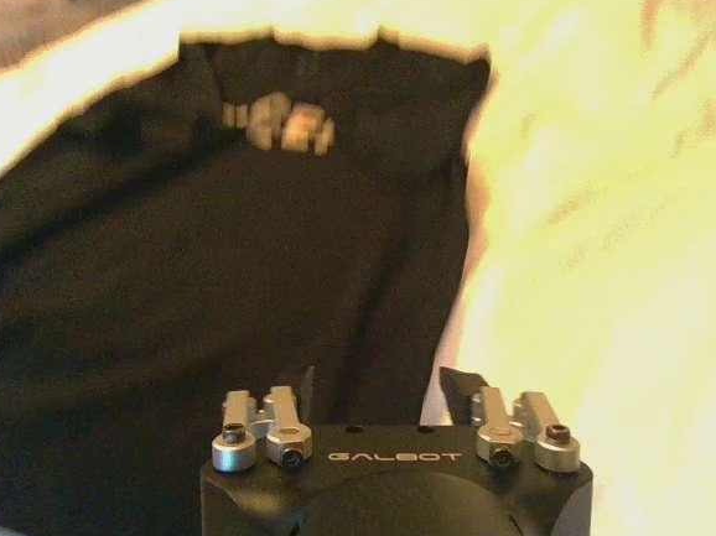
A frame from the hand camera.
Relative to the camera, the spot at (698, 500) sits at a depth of 9.3 inches.
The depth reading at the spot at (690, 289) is 12.3 inches.
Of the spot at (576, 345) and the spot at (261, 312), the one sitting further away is the spot at (261, 312).
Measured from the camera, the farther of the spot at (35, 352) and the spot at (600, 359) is the spot at (35, 352).
